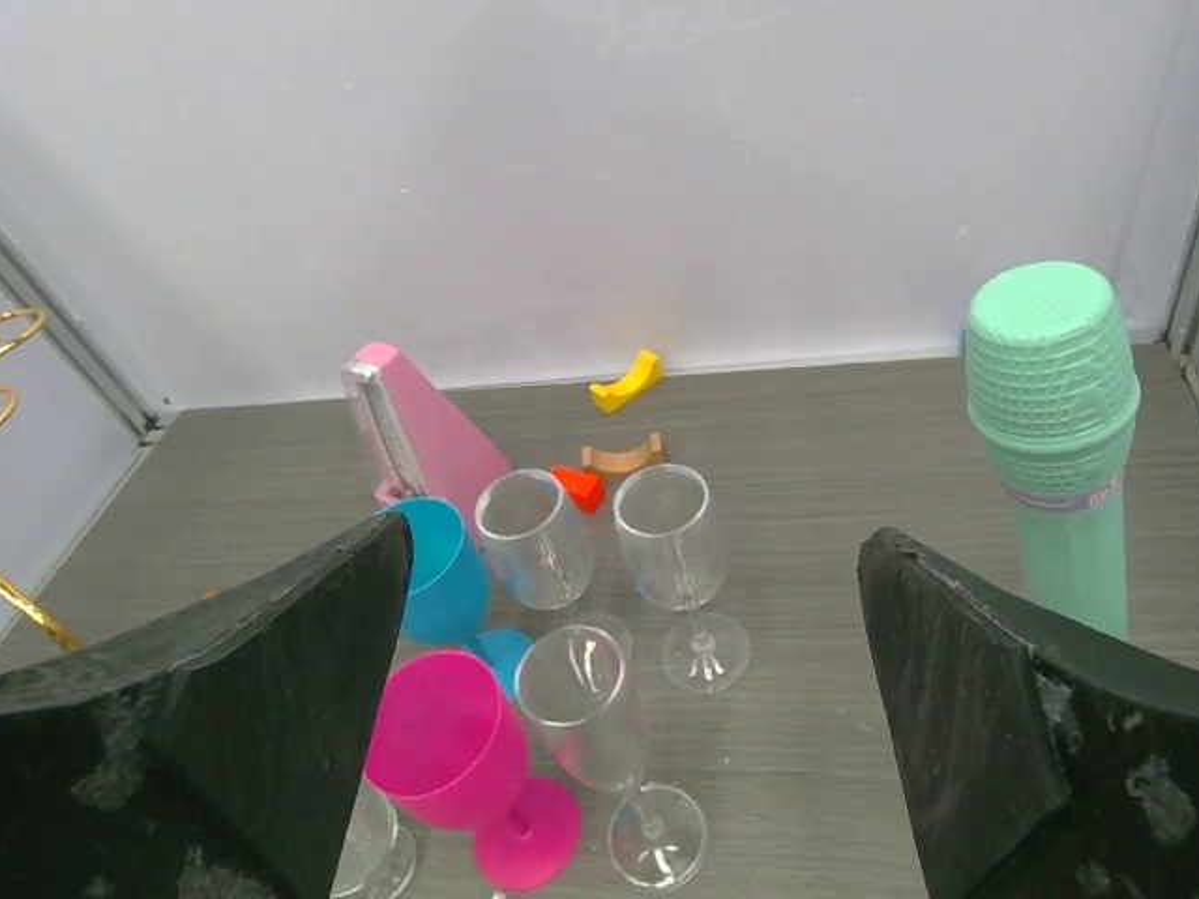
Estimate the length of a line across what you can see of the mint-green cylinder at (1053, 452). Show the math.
Actual size ≈ 3.8 cm
Endpoints: (992, 458), (1130, 446)
Apparent size = √((1130 − 992)² + (458 − 446)²) = 139 px
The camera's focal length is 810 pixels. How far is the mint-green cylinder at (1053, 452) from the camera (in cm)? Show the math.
Distance from the camera = focal length × actual size ÷ apparent size = 810 × 3.8 ÷ 139 = 22.1 cm
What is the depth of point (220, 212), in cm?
82.2
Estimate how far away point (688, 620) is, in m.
0.635
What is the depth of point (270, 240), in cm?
83.8
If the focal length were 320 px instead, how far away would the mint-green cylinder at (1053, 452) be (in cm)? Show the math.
Distance from the camera = focal length × actual size ÷ apparent size = 320 × 3.8 ÷ 139 = 8.7 cm
